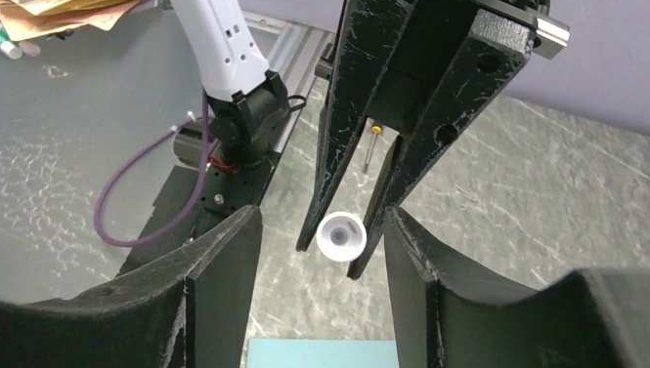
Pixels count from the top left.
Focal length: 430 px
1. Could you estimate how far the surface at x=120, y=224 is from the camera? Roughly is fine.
533 millimeters
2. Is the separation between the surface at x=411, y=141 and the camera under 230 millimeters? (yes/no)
yes
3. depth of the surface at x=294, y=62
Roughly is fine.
706 millimeters
